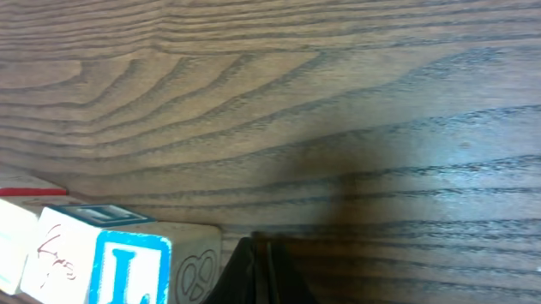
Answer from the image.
<question>If you stretched a string from the spot at pixel column 348, row 140 straight to the spot at pixel column 139, row 23, how long would it be (centimetres)?</question>
<answer>The distance separating the spot at pixel column 348, row 140 and the spot at pixel column 139, row 23 is roughly 12.0 centimetres.</answer>
<question>Distance, the spot at pixel column 220, row 132 to the spot at pixel column 31, row 259 (centimetres)?</question>
<answer>The distance separating the spot at pixel column 220, row 132 and the spot at pixel column 31, row 259 is roughly 8.2 centimetres.</answer>
<question>Can you measure the spot at pixel column 317, row 71 to the spot at pixel column 413, row 83 (centimetres)?</question>
<answer>The spot at pixel column 317, row 71 and the spot at pixel column 413, row 83 sit about 3.3 centimetres from each other.</answer>
<question>Estimate depth: the spot at pixel column 413, row 83. In centimetres, please.</question>
<answer>Measured from the camera, the spot at pixel column 413, row 83 is 9.2 centimetres away.</answer>
<question>Along the viewing direction, how far away is the spot at pixel column 31, row 259 (centimetres)?</question>
<answer>Measured from the camera, the spot at pixel column 31, row 259 is 9.8 centimetres away.</answer>
<question>Give the depth of the spot at pixel column 348, row 140 relative to the camera. In centimetres, please.</question>
<answer>The camera sees the spot at pixel column 348, row 140 at a depth of 9.7 centimetres.</answer>
